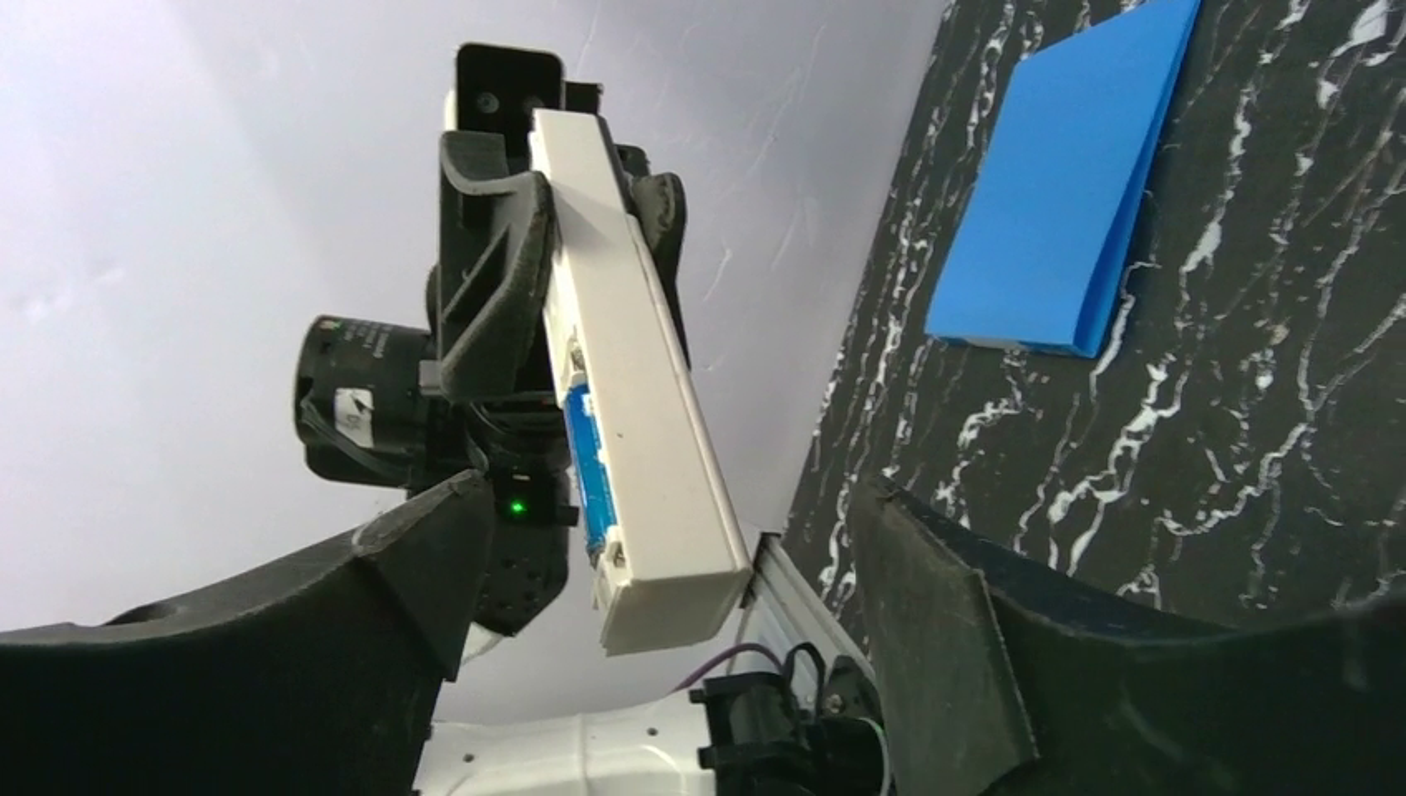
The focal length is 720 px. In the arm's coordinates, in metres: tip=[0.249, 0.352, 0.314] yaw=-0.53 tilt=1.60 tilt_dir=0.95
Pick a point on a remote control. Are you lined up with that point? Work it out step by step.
Remote control: pixel (639, 415)
Where the gripper would land if lowered straight down: (666, 490)
Error right in the picture ≈ 0.018 m, ignoring height (the point only appears left of the landing spot because of the viewpoint)
Error up in the picture ≈ 0.001 m
Picture right, in the arm's axes = (cos(yaw), sin(yaw)) = (cos(-0.53), sin(-0.53)) = (0.863, -0.506)
Picture up, in the arm's axes = (-sin(yaw), cos(yaw)) = (0.506, 0.863)
Move = error right × picture right + error up × picture up = 0.018 × (0.863, -0.506) + 0.001 × (0.506, 0.863) = (0.016, -0.008) m
Target = tip + move = (0.249, 0.352) + (0.016, -0.008) = (0.265, 0.344) m
Length of the move = √(0.016² + (-0.008)²) = 0.018 m
Lined up (within 0.02 m)? 0.018 < 0.02, so yes
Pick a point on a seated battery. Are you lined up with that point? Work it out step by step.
Seated battery: pixel (584, 465)
Where the gripper would land if lowered straight down: (666, 490)
Error right in the picture ≈ 0.000 m
Error up in the picture ≈ 0.001 m
Picture right, in the arm's axes = (cos(yaw), sin(yaw)) = (cos(-0.53), sin(-0.53)) = (0.863, -0.506)
Picture up, in the arm's axes = (-sin(yaw), cos(yaw)) = (0.506, 0.863)
Move = error right × picture right + error up × picture up = 0.000 × (0.863, -0.506) + 0.001 × (0.506, 0.863) = (0.001, 0.001) m
Target = tip + move = (0.249, 0.352) + (0.001, 0.001) = (0.250, 0.353) m
Length of the move = √(0.001² + 0.001²) = 0.001 m
Lined up (within 0.02 m)? 0.001 < 0.02, so yes
